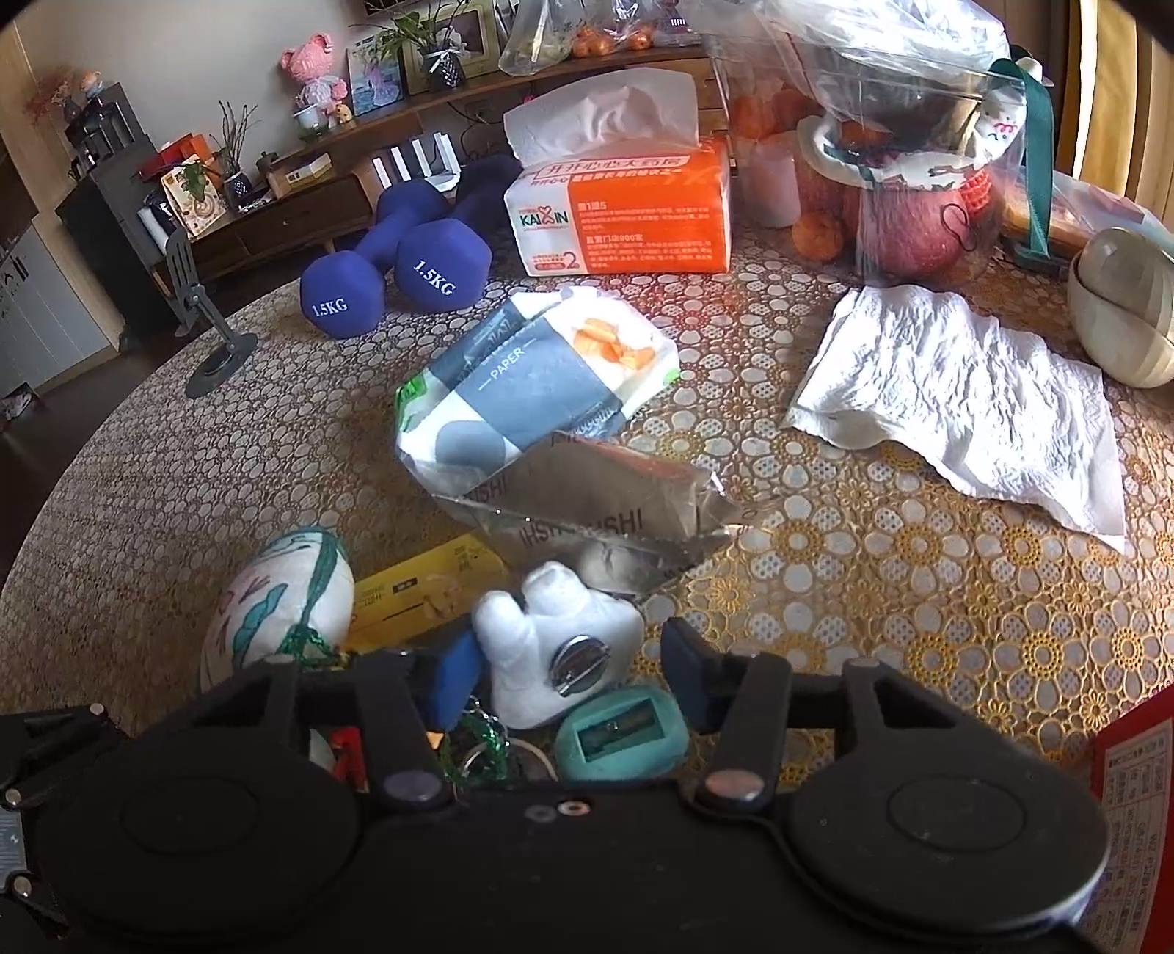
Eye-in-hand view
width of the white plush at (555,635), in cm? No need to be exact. 4 cm wide.
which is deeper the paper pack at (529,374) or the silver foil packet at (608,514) The farther one is the paper pack.
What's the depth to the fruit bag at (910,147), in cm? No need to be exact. The camera is 21 cm from the fruit bag at (910,147).
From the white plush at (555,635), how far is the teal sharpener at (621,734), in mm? Looks like 36 mm.
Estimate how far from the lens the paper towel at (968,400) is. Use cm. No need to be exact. About 21 cm from the camera.
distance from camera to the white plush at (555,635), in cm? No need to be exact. 14 cm, roughly.
